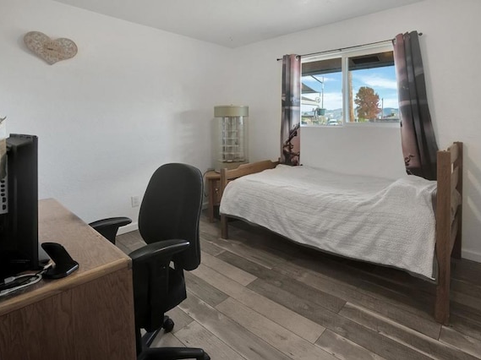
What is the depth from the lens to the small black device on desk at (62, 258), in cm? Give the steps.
Edges: (41, 243), (77, 269)
True size across the line of sight ≈ 13.9 cm
Size in pixels = sqrt((77 - 41)^2 + (269 - 243)^2) = 44 px
Focal length ≈ 290 px
Depth = focal length * true size / size in pixels = 290 * 13.9 / 44 = 91.6 cm
